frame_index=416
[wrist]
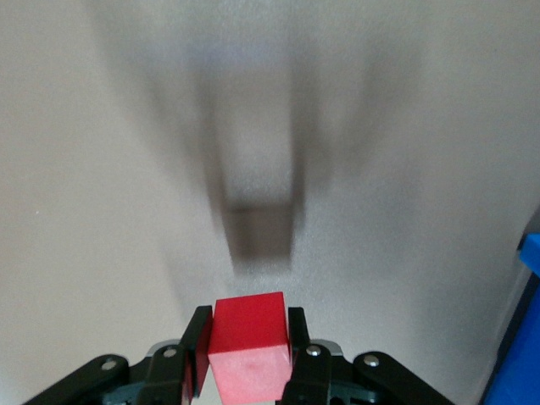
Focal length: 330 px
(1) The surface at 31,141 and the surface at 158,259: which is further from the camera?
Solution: surface at 158,259
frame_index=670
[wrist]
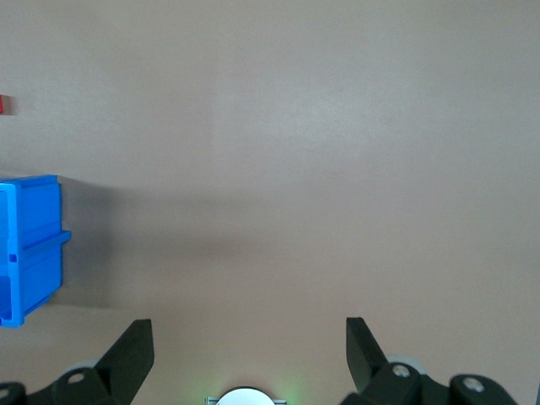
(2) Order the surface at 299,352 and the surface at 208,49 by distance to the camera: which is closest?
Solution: surface at 208,49
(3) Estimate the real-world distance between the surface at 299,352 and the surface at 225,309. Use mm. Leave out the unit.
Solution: 195
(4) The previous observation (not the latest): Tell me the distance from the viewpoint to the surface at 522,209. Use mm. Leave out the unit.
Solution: 182
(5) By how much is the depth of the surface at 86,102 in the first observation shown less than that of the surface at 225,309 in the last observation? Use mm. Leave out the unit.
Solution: 558
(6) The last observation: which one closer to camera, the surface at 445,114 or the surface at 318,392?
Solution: surface at 445,114
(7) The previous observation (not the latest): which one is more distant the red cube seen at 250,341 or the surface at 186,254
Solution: surface at 186,254
